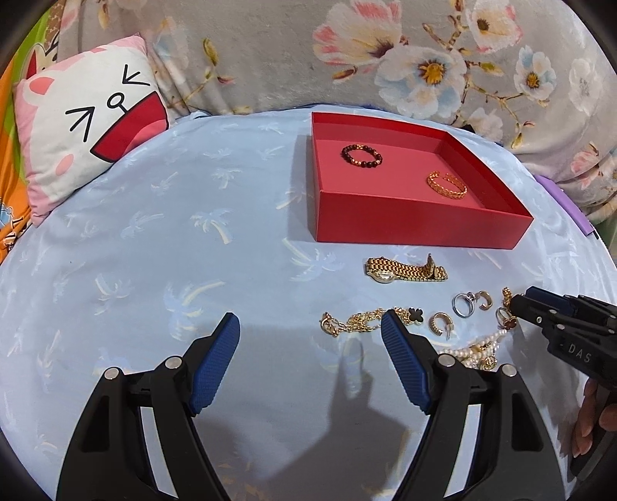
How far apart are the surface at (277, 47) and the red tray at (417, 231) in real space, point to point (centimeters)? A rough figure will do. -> approx. 45 cm
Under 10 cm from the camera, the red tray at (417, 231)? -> no
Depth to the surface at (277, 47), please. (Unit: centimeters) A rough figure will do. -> approx. 35 cm
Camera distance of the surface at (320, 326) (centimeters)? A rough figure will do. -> approx. 14 cm
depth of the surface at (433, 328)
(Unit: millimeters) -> approx. 140 mm
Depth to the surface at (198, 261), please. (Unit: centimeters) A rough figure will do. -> approx. 17 cm
